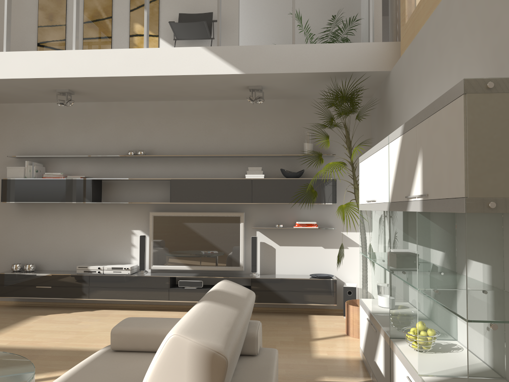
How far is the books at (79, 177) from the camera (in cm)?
570.0
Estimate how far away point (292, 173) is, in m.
5.420
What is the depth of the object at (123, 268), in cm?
561.5
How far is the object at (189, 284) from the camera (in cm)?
543.9
